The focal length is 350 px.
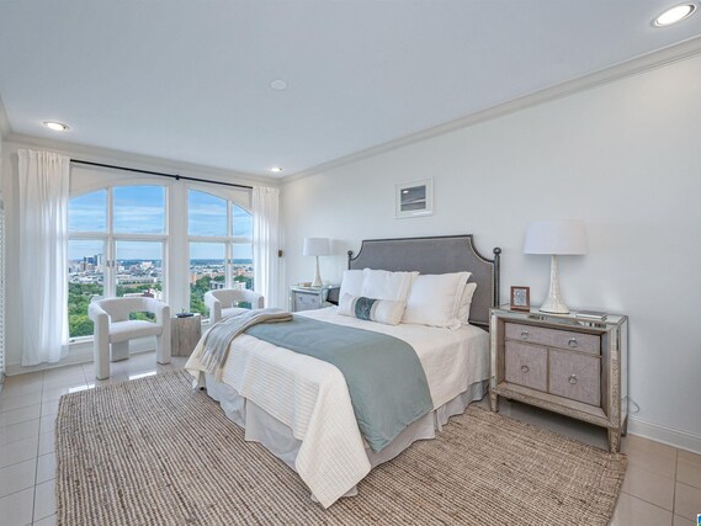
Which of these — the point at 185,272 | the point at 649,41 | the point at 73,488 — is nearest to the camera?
the point at 73,488

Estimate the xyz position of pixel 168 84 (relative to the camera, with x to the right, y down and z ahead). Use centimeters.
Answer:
(-144, -141, 265)

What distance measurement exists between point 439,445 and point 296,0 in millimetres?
2846

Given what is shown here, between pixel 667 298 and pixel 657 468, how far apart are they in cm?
109

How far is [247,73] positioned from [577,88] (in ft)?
8.34

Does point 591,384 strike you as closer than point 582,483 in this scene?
No

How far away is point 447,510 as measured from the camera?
1774 mm

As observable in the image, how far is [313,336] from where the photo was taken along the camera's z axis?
2.48m

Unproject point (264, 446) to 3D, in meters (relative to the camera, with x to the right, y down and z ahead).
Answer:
(-0.59, 1.25, 2.32)

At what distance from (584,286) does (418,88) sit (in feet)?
6.73

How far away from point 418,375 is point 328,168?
3.50 m

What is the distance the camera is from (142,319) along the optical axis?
4485 millimetres

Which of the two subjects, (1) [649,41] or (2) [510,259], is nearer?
(1) [649,41]

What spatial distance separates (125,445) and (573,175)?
3.88 meters

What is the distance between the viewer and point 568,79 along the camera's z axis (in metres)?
2.75

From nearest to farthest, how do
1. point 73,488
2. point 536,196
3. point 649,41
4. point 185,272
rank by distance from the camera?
1. point 73,488
2. point 649,41
3. point 536,196
4. point 185,272

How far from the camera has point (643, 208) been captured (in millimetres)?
2560

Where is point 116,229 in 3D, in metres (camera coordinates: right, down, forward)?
(-3.11, -0.44, 4.43)

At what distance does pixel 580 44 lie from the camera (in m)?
2.32

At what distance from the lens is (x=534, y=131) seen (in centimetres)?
305

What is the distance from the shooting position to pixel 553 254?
8.79 ft

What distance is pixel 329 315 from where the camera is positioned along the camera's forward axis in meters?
3.54
